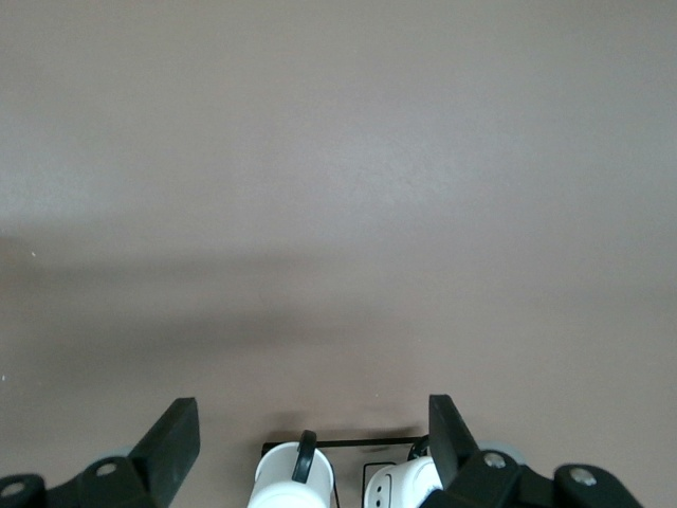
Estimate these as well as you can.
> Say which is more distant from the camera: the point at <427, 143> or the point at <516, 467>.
The point at <427, 143>
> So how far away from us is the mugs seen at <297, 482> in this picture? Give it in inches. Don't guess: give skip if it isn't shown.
16.5 inches
